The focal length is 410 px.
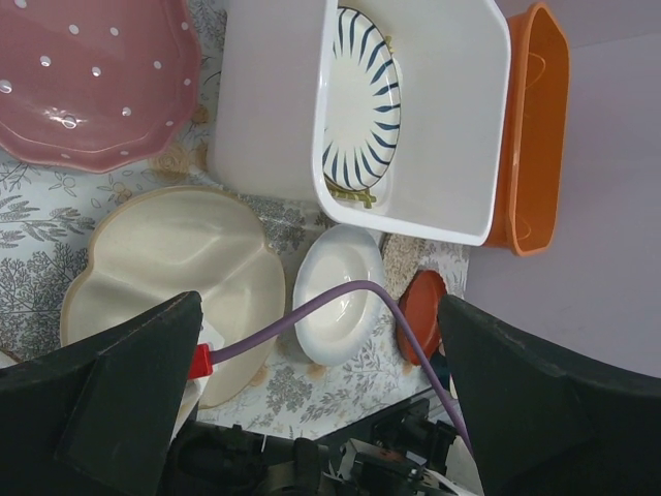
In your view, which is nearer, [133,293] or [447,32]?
[133,293]

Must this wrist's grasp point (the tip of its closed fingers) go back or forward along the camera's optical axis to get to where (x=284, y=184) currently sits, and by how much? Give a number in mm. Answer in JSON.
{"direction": "forward", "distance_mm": 151}

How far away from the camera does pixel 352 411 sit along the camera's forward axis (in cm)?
62.2

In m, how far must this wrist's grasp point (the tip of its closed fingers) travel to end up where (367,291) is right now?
0.43

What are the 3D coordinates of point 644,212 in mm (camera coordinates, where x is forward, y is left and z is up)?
(739, -596, 73)

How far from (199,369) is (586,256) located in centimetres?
82.3

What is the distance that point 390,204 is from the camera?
1.939ft

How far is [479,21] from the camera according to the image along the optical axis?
476 millimetres

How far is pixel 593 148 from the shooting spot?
31.23 inches

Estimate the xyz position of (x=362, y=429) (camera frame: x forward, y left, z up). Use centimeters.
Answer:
(64.9, -6.4, -28.5)

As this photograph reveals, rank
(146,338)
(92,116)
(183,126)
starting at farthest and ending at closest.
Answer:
(183,126), (92,116), (146,338)

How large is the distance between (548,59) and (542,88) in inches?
2.05

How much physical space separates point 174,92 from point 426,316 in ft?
1.94

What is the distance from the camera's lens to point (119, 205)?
0.34m

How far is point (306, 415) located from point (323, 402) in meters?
0.04

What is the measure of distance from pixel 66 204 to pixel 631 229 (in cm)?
89.5

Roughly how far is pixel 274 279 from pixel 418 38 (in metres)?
0.36

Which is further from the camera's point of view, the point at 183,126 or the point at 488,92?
the point at 488,92

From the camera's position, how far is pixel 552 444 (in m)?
0.07

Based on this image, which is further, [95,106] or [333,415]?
[333,415]

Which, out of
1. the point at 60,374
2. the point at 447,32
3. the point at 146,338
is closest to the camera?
the point at 60,374

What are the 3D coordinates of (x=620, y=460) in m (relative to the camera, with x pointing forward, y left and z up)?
(0.060, -0.045, -0.031)

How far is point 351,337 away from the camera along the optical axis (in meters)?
0.55

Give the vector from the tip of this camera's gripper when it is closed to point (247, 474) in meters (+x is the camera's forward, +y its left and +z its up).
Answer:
(0.117, 0.048, -0.130)

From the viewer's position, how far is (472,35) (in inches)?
19.55

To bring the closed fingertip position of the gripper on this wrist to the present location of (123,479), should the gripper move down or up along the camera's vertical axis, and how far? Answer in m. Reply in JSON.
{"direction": "down", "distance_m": 0.034}

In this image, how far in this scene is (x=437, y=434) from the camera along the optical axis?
680 millimetres
